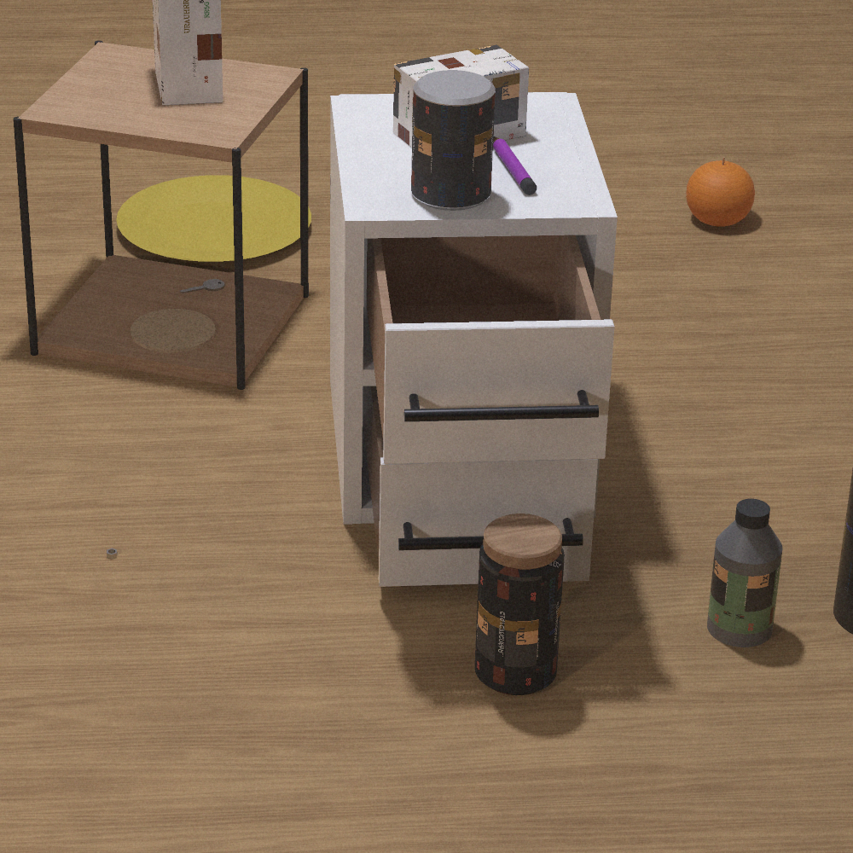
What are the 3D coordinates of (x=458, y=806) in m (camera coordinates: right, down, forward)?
(0.026, 0.314, 1.952)

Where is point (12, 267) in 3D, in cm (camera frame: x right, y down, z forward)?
(-48.1, -18.5, 274.8)

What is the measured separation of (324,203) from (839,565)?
38.65 inches

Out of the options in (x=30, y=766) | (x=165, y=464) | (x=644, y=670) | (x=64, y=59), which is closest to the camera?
(x=30, y=766)

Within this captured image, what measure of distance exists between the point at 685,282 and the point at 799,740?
84.1 cm

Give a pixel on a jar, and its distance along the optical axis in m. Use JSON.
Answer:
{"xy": [519, 604], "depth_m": 2.023}

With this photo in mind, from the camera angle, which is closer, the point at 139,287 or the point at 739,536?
the point at 739,536

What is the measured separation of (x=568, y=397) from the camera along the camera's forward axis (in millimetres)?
2055

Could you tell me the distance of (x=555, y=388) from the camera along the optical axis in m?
2.049

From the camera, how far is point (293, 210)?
2864 millimetres

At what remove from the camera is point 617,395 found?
2530mm

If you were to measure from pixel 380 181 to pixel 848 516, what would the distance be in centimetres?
53.1

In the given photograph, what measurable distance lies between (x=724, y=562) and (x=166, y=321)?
2.551 ft

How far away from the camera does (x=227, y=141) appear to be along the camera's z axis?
7.863 feet

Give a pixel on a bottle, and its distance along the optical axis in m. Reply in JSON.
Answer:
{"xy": [745, 578], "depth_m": 2.110}

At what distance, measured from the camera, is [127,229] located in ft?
9.208

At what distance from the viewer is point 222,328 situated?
2.603 meters

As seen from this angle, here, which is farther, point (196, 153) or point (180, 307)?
point (180, 307)

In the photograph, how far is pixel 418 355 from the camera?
6.629 ft
